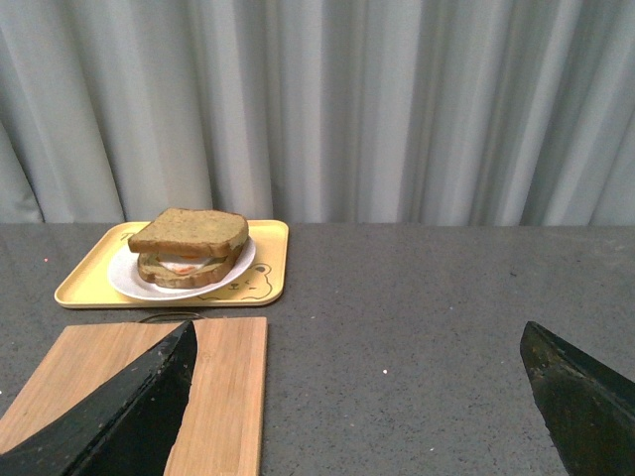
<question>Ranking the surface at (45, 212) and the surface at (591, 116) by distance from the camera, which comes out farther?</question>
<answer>surface at (45, 212)</answer>
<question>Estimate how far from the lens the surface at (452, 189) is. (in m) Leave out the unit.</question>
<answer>0.705</answer>
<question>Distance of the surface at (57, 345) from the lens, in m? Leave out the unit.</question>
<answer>0.449</answer>
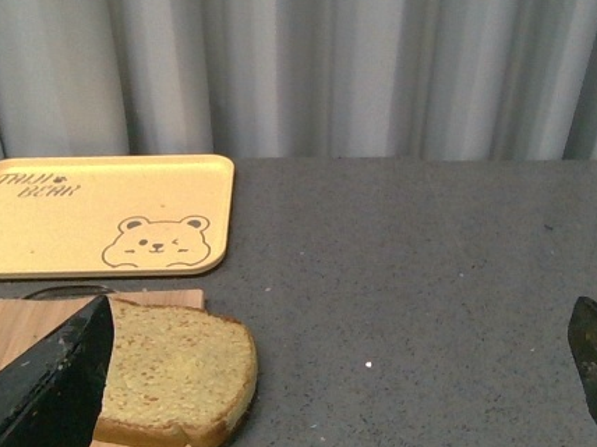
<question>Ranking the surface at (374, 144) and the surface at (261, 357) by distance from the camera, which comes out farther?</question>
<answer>surface at (374, 144)</answer>
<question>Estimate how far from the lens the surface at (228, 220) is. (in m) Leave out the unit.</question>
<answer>0.589</answer>
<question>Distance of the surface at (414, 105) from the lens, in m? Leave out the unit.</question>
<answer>0.725</answer>
